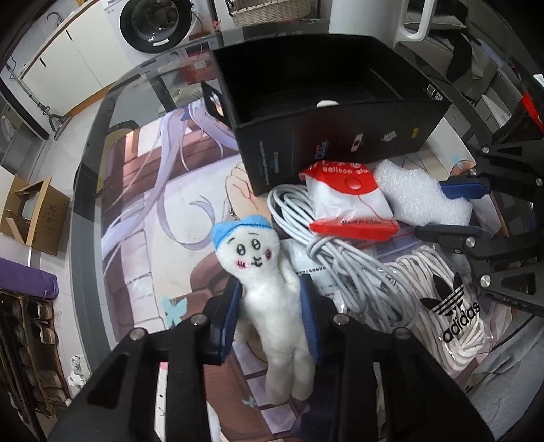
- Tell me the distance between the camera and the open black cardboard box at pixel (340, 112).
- Roughly 9.5 centimetres.
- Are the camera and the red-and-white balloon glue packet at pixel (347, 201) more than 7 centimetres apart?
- Yes.
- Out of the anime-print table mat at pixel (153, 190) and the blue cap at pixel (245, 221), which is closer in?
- The blue cap.
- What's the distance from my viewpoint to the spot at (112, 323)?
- Roughly 13.3 centimetres.
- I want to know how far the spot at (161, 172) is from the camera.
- Roughly 17.6 centimetres.
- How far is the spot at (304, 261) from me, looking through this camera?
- Roughly 13.2 centimetres.
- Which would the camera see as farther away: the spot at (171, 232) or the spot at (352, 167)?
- The spot at (171, 232).
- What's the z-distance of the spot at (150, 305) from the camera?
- Roughly 13.8 centimetres.
